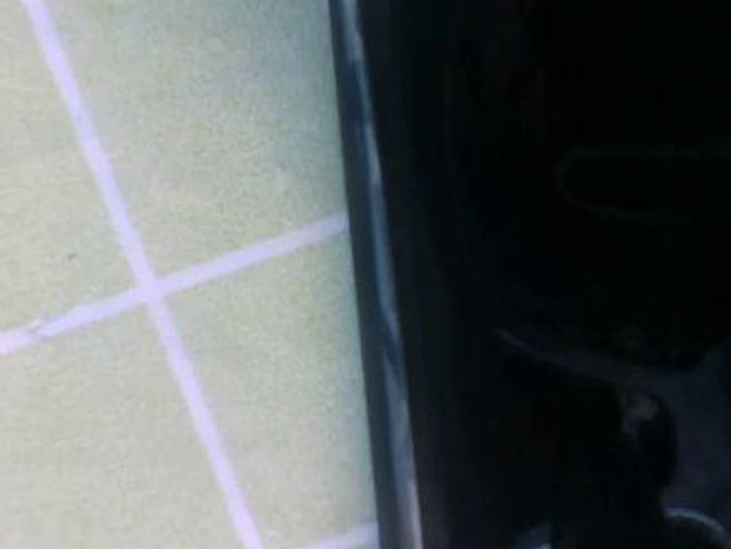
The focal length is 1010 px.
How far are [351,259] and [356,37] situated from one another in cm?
3.2

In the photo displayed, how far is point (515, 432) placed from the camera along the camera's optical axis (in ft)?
0.482

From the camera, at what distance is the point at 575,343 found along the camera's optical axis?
0.474ft

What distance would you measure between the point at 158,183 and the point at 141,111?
0.034 ft

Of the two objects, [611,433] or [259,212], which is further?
[259,212]

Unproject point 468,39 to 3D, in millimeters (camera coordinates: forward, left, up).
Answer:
(142, -14, 33)

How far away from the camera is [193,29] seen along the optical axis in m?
0.146

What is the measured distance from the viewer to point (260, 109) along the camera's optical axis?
0.487ft

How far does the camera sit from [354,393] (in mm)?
155

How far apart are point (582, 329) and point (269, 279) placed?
0.153 feet

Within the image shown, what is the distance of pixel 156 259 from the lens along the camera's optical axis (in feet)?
0.493

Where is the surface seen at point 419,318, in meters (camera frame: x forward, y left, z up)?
(0.148, -0.008, -0.006)

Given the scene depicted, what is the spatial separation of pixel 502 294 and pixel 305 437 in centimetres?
3.8

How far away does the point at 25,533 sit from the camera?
0.156 m

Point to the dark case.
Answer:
(383, 301)

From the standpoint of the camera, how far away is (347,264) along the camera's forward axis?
0.152m
